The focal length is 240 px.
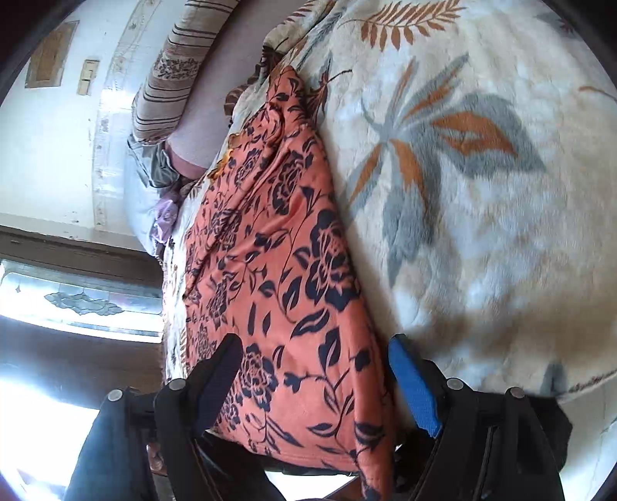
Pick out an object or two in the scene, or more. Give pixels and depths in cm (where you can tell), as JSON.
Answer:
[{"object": "blanket", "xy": [482, 192], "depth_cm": 8.5}, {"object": "window", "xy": [76, 296]}]

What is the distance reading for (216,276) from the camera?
31.8 centimetres

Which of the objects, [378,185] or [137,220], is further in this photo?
[137,220]

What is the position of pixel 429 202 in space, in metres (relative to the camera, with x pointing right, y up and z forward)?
(0.059, 0.035, 0.106)

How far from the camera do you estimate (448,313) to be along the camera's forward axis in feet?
0.323

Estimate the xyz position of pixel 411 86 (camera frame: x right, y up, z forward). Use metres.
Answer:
(0.070, 0.132, 0.119)

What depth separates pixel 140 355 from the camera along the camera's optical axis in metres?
0.994

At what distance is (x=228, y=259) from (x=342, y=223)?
0.171 metres

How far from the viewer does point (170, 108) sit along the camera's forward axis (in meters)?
0.442

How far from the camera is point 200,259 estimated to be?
411 millimetres

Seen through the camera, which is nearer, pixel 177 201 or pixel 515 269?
pixel 515 269

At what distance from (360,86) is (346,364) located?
0.230 metres

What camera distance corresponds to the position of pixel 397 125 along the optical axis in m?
0.128

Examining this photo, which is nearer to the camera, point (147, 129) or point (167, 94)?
point (167, 94)

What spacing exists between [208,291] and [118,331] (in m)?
1.145

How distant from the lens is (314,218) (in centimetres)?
17.2

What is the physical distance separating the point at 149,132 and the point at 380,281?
0.726 meters

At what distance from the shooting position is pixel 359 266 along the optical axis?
14.4cm
